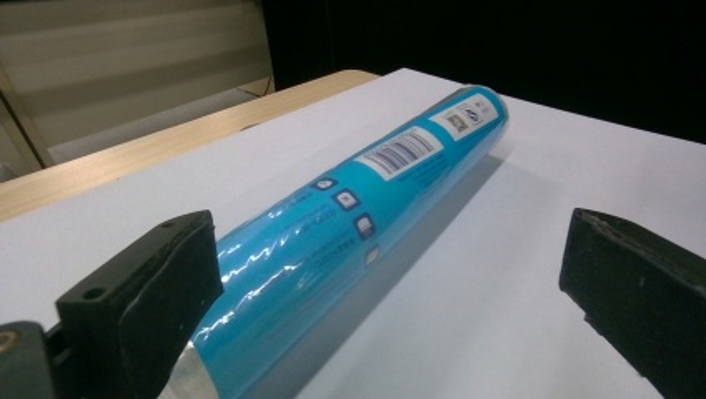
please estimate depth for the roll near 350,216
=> 17.3 cm.
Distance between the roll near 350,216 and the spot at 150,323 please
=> 11.6 cm.
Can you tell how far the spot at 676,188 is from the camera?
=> 29.1 cm.
